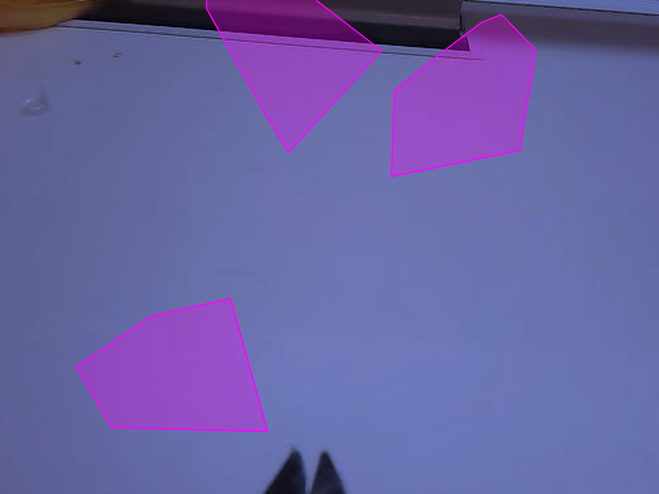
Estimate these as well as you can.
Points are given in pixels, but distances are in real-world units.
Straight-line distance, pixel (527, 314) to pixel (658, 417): 6.8 cm.
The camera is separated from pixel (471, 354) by 25.6 cm.
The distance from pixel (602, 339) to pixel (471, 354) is 6.3 cm.
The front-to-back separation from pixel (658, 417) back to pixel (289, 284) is 5.5 cm.
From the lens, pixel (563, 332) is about 26.7 cm away.
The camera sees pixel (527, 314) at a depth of 27.6 cm.
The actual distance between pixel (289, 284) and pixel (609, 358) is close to 14.9 cm.
